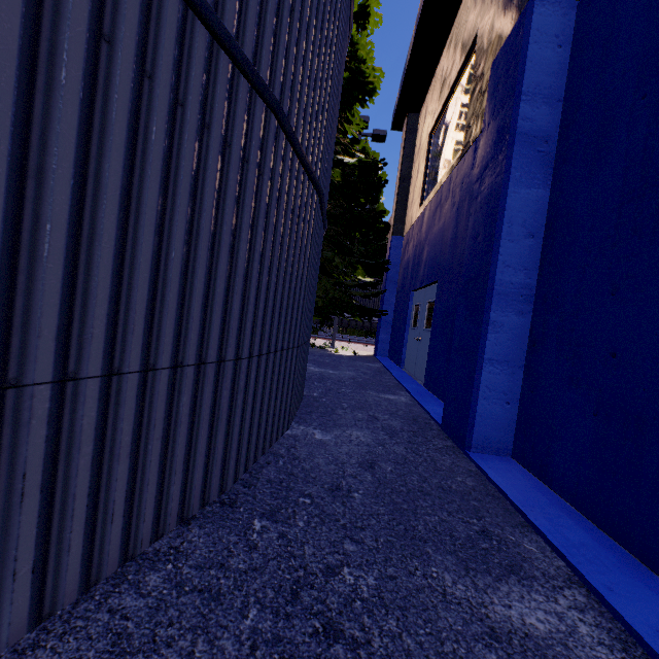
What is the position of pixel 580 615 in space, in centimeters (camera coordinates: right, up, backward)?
(128, -146, -168)

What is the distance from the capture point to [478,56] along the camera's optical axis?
674 cm

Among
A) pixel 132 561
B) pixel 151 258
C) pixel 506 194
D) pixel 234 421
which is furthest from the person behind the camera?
pixel 506 194

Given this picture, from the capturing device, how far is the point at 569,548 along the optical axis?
85.1 inches

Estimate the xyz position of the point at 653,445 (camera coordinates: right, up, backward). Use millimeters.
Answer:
(2079, -744, -2115)

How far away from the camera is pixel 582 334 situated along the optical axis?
2.86m

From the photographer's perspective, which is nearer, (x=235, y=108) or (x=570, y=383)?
(x=235, y=108)

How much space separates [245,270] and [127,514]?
152 cm

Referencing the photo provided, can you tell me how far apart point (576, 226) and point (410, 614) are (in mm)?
3414

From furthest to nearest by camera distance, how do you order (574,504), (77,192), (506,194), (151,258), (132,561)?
(506,194), (574,504), (132,561), (151,258), (77,192)

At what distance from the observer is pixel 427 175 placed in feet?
35.4

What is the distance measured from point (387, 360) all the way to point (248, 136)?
35.9 feet

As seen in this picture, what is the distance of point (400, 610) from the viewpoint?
1.58 meters

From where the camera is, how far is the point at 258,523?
2.08 m

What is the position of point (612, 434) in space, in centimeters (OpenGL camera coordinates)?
(209, -77, -243)

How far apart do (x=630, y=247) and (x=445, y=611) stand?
9.05 ft

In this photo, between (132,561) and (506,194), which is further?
(506,194)

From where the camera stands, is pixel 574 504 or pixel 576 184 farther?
pixel 576 184

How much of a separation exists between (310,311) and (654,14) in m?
4.11

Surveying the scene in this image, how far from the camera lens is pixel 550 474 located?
119 inches

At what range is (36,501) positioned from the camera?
48.4 inches

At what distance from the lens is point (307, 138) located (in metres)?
3.14

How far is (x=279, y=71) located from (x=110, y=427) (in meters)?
2.51
